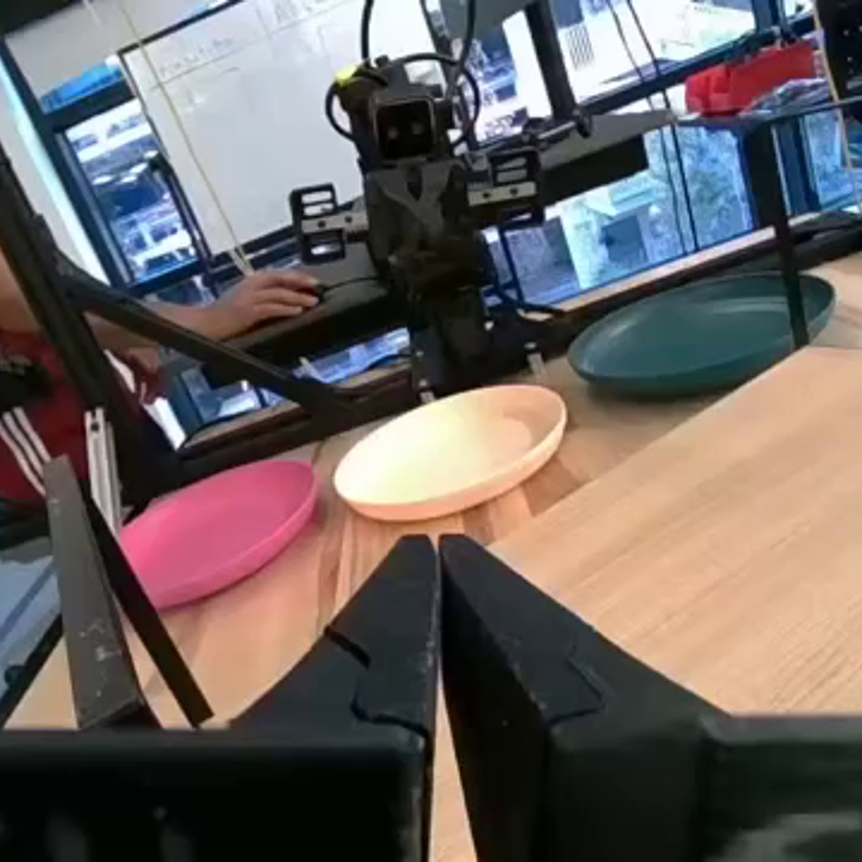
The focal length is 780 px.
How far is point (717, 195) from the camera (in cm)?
326.8
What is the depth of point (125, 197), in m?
3.51
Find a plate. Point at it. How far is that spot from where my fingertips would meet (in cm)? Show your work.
Where the fingertips would meet: at (439, 562), depth ≈ 10.9 cm
Plate: at (453, 453), depth ≈ 63.1 cm
Forward = object depth - fingertip depth = 63.1 - 10.9 = 52.2 cm
Right of the fingertips ≈ 6.2 cm
Down from the fingertips ≈ 0.0 cm
Total distance = sqrt(forward^2 + right^2 + down^2) = sqrt(52.2^2 + 6.2^2 + 0.0^2) = 52.6 cm
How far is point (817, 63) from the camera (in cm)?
229.5
